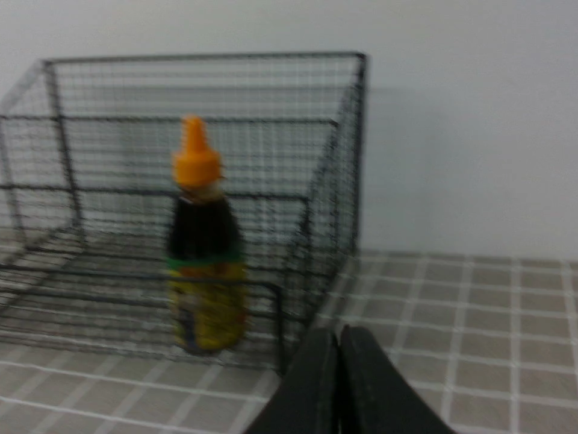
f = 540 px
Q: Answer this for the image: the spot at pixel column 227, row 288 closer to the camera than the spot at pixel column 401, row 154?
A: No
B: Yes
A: B
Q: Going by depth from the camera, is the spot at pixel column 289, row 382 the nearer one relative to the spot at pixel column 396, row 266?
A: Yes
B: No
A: A
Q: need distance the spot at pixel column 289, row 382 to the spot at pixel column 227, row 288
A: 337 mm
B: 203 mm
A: A
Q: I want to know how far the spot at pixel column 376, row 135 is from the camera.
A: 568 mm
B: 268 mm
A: A
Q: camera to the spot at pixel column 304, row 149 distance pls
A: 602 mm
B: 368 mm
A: A
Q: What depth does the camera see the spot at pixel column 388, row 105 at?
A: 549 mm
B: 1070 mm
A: A
